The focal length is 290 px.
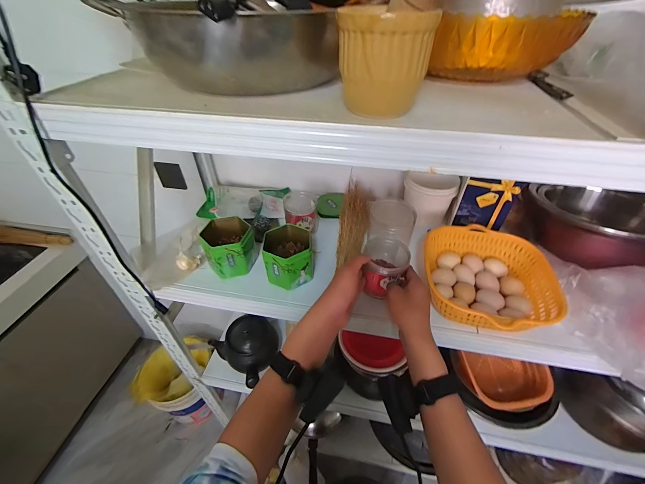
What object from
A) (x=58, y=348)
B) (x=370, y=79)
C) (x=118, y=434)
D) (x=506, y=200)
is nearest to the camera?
(x=370, y=79)

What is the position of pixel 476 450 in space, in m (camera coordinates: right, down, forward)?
(0.171, 0.233, 0.321)

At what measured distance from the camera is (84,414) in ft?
4.086

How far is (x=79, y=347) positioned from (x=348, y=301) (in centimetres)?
133.8

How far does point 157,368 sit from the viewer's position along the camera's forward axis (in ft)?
4.012

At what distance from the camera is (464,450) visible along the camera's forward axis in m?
0.323

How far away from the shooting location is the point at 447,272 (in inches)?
23.03

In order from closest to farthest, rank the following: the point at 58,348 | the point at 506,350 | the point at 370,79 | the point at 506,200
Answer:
the point at 370,79 < the point at 506,350 < the point at 506,200 < the point at 58,348

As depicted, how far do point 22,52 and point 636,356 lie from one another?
0.946 m

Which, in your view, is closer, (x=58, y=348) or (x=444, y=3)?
(x=444, y=3)

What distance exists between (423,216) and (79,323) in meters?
1.383

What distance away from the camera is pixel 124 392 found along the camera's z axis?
1.354m

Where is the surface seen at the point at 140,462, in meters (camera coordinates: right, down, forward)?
(-0.769, 0.930, 1.214)

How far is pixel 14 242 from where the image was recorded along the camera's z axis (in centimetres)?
109.2

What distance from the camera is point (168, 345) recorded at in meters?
0.774

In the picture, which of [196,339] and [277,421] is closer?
[277,421]

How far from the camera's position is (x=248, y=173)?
925 millimetres

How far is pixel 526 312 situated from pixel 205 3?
2.068 feet

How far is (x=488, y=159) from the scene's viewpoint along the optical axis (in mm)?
305

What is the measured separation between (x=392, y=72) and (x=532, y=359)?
560mm

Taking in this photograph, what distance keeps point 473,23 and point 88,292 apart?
1.497 meters

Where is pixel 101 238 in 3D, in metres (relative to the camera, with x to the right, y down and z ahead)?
(-0.407, -0.007, 0.529)

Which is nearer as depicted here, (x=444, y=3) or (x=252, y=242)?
(x=444, y=3)
